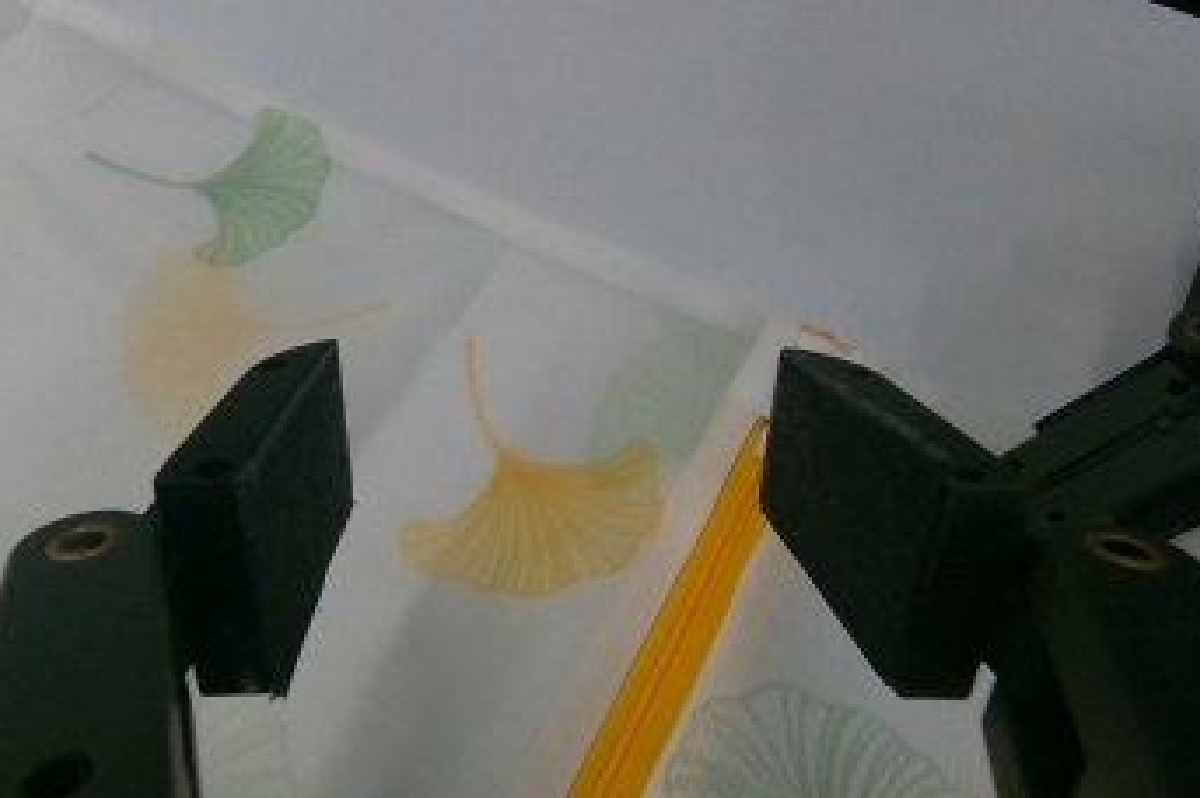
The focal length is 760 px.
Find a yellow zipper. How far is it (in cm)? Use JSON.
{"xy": [659, 673], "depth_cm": 14.2}
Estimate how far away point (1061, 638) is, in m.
0.066
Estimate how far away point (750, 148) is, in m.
0.212
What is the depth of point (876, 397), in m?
0.092
